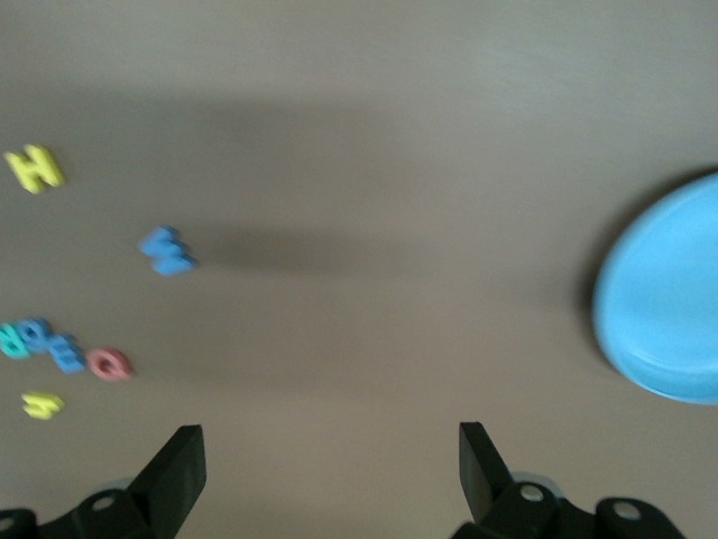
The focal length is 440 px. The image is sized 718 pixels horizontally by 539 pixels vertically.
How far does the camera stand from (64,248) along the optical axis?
0.389 metres

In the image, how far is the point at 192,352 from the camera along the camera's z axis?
418 millimetres

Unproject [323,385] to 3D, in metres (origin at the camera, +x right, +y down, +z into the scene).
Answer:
(-0.036, 0.110, 0.419)

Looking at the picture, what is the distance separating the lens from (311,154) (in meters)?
0.341

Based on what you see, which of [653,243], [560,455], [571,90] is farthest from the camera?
[560,455]

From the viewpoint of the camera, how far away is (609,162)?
324 mm

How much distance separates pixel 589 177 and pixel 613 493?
328 mm

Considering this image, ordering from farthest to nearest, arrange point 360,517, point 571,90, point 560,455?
point 360,517, point 560,455, point 571,90

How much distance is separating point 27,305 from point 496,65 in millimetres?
467

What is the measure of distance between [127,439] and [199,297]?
8.02 inches

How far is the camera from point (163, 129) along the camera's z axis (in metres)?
0.343

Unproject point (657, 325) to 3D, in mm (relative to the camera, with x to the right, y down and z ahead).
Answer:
(249, 45, 362)

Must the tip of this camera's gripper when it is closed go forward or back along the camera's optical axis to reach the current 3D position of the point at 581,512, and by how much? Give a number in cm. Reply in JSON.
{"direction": "back", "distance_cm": 5.9}

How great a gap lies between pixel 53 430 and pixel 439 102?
51.8 cm

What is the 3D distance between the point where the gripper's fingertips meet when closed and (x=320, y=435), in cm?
29.9

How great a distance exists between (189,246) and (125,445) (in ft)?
0.834

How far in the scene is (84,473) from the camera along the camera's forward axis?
49.0 cm

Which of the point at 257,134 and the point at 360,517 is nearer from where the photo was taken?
the point at 257,134

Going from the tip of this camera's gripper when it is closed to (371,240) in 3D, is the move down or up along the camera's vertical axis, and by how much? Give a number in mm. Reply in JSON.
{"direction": "up", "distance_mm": 85}

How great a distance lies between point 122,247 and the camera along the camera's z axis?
0.384 m

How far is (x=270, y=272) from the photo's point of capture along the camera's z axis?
0.381m

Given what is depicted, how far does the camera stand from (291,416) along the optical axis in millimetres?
436

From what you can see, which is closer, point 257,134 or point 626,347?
point 257,134

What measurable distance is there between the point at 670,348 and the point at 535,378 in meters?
0.113

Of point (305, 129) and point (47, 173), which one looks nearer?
point (305, 129)

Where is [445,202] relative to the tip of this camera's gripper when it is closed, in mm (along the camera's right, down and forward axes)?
(78, -114, 182)

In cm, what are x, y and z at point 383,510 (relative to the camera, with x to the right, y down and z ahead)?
(2.4, 26.2, 47.2)
